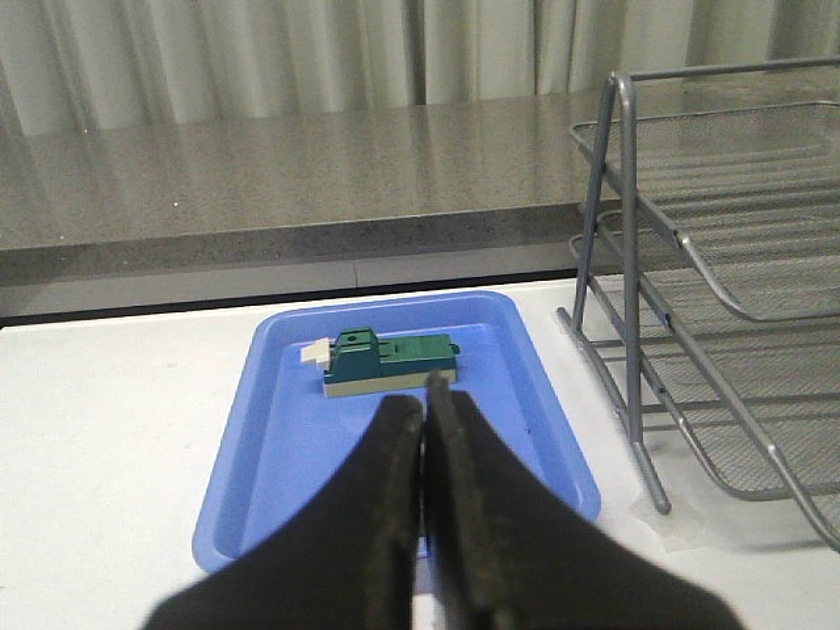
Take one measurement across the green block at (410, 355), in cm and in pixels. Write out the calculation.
Physical size ~ 12.0 cm
Endpoints: (329, 365), (458, 350)
Size in the image = sqrt((458 - 329)**2 + (365 - 350)**2) = 130 px
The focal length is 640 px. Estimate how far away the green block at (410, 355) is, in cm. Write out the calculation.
Distance from the camera = focal length * physical size / size in the image = 640 * 12.0 / 130 = 59.1 cm
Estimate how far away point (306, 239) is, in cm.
73.0
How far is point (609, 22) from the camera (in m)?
1.262
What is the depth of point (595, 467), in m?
0.485
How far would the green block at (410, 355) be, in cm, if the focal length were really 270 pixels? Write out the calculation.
Distance from the camera = focal length * physical size / size in the image = 270 * 12.0 / 130 = 24.9 cm
